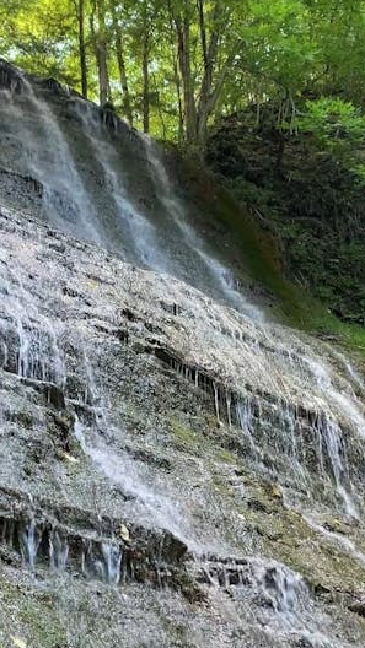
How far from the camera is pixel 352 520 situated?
6930 millimetres

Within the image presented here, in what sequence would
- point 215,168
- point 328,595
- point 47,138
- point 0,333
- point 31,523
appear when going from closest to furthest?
point 31,523, point 328,595, point 0,333, point 47,138, point 215,168

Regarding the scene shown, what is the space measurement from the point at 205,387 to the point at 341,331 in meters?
6.22

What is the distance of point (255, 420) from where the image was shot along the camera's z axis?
24.7 ft

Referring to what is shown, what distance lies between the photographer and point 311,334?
40.7 ft

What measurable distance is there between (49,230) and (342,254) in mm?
7419

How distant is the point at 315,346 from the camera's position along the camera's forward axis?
11.3 metres

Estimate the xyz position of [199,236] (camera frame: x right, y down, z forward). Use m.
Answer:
(0.28, -1.42, 13.52)

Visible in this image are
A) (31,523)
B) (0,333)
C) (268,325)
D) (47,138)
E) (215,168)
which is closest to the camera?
(31,523)

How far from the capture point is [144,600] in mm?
4324

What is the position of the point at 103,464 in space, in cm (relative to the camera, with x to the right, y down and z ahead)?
(-54, 97, 553)

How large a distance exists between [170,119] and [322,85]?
268 inches

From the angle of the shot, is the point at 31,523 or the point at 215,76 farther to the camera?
the point at 215,76

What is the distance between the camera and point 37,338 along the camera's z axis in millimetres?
6626

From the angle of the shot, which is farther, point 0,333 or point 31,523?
point 0,333

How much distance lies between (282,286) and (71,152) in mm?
4151

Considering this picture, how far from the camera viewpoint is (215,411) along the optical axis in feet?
24.0

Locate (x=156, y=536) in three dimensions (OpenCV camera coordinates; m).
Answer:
(-0.15, 1.26, 4.71)

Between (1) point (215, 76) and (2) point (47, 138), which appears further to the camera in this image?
(1) point (215, 76)

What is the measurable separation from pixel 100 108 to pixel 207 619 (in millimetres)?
12441

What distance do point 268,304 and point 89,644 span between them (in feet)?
30.1

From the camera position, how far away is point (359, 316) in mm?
14379

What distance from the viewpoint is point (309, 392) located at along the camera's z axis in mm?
8816
